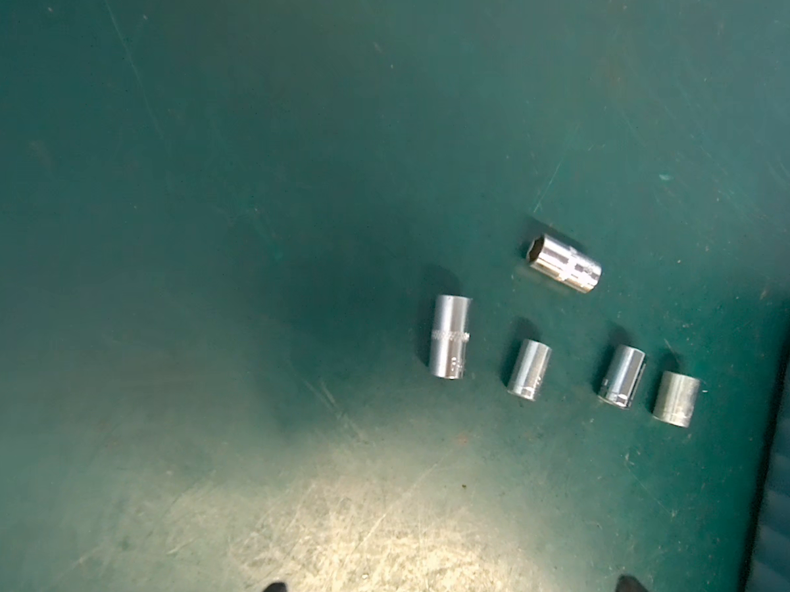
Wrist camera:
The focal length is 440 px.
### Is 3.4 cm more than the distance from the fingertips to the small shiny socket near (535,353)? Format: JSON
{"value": false}

